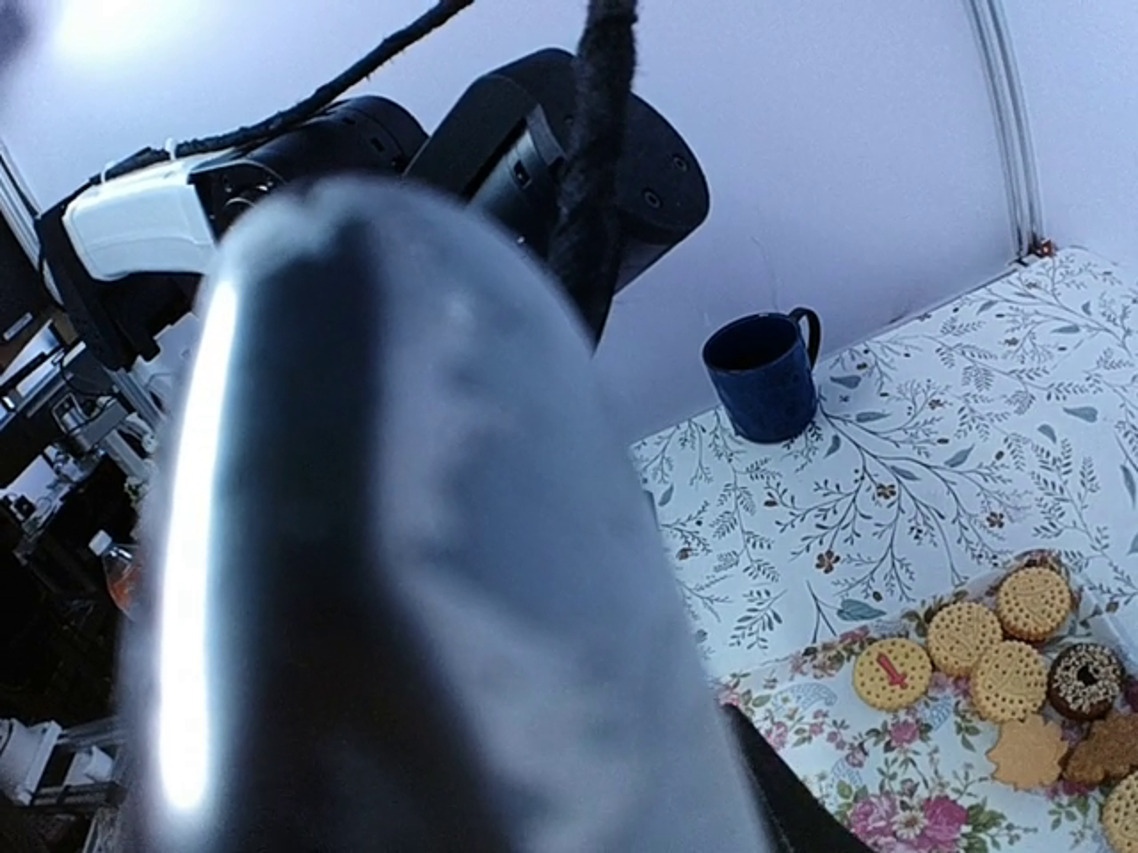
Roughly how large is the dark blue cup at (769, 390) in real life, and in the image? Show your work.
Actual size ≈ 11.6 cm
Edges: (757, 314), (777, 441)
Apparent size = √((777 - 757)² + (441 - 314)²) = 129 px
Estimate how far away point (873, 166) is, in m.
0.536
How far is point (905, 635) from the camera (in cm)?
31.8
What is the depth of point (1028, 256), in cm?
55.9
